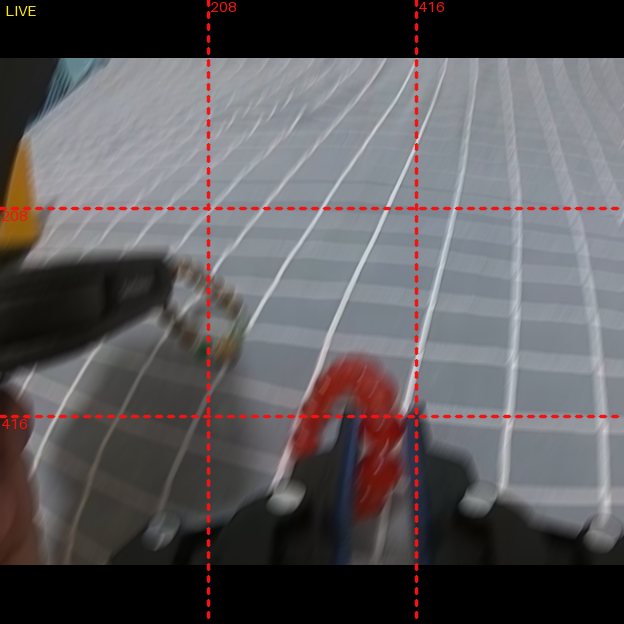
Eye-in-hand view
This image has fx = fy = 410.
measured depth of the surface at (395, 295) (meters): 0.233
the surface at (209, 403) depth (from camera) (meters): 0.203
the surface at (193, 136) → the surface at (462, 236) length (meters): 0.376
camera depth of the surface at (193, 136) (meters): 0.474
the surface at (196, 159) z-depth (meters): 0.417
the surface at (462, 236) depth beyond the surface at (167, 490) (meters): 0.092
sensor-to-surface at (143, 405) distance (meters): 0.208
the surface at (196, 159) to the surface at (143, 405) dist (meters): 0.303
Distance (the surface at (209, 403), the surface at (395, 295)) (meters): 0.121
